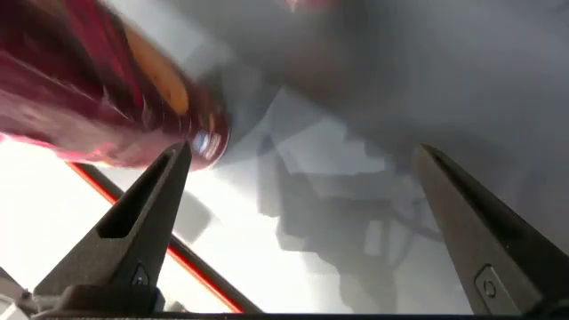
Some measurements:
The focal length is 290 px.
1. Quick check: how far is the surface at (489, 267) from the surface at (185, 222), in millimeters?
About 207 millimeters
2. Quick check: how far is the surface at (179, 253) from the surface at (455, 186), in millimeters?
About 204 millimeters
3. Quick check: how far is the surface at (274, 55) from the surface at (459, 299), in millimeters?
About 237 millimeters
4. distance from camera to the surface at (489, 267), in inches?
About 3.1 inches
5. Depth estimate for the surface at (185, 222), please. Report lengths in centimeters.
About 23.4 centimeters
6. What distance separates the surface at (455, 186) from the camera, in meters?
About 0.095 meters
